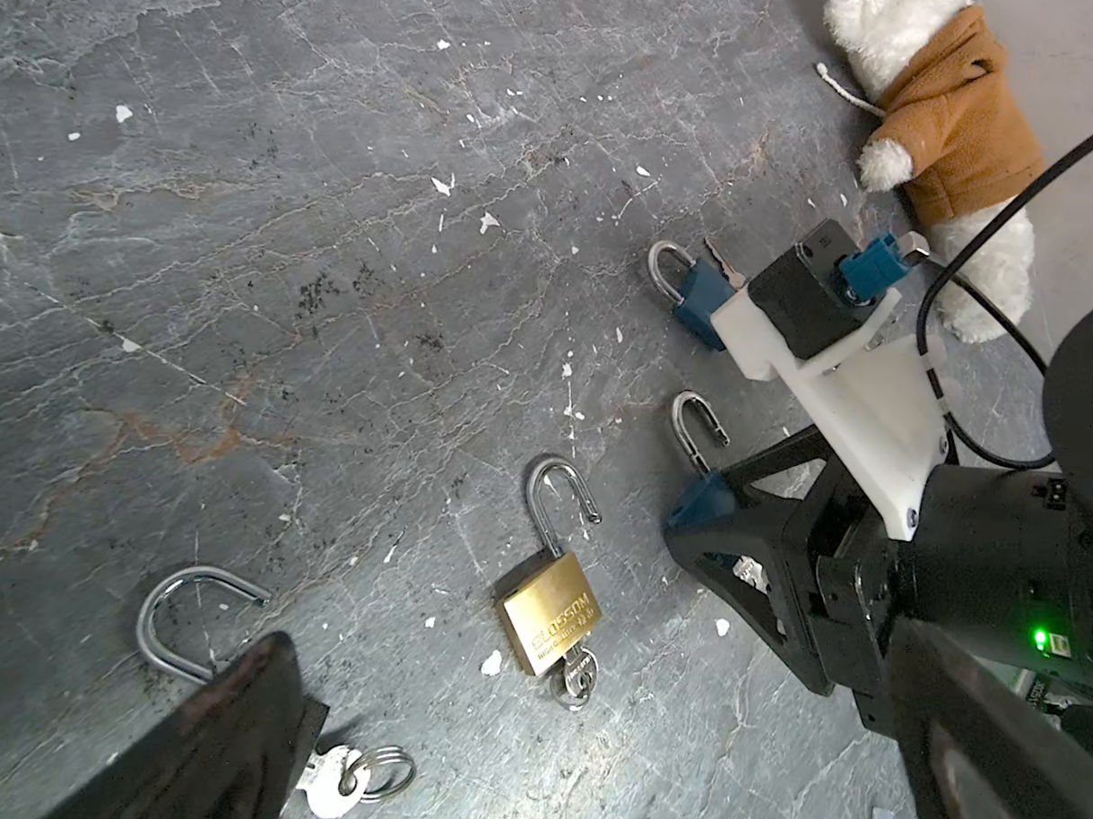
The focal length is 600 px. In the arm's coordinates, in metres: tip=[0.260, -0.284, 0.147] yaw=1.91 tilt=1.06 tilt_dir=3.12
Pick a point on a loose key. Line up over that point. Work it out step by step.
Loose key: pixel (335, 780)
Going straight down, the gripper lands at: (374, 676)
Offset right in the picture ≈ -0.008 m
Offset up in the picture ≈ -0.025 m
Picture right, in the arm's axes = (cos(yaw), sin(yaw)) = (cos(1.91), sin(1.91)) = (-0.333, 0.943)
Picture up, in the arm's axes = (-sin(yaw), cos(yaw)) = (-0.943, -0.333)
Move = offset right × picture right + offset up × picture up = -0.008 × (-0.333, 0.943) + (-0.025) × (-0.943, -0.333) = (0.026, 0.001) m
Target = tip + move = (0.260, -0.284) + (0.026, 0.001) = (0.286, -0.283) m
Distance to move = √(0.026² + 0.001²) = 0.026 m
Lined up already (within 0.02 m)? 0.026 ≥ 0.02, so no
